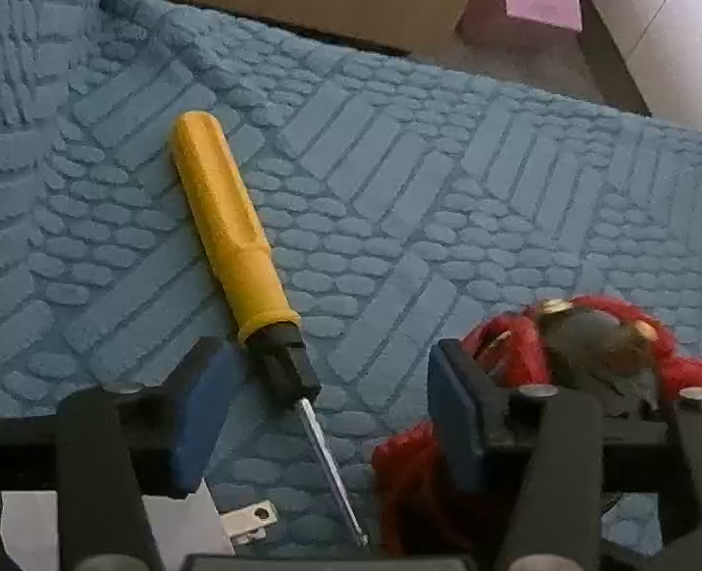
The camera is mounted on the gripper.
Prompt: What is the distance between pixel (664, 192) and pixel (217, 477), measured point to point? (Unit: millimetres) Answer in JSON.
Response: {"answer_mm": 266}

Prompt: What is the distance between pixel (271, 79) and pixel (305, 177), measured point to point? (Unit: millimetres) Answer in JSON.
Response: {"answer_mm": 55}

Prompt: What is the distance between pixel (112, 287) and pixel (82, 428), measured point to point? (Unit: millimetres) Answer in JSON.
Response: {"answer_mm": 139}

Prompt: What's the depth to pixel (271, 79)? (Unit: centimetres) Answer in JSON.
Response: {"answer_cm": 30.4}

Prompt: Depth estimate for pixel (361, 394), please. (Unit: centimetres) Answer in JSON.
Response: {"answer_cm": 23.1}

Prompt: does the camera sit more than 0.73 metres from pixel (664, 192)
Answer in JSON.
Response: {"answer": false}

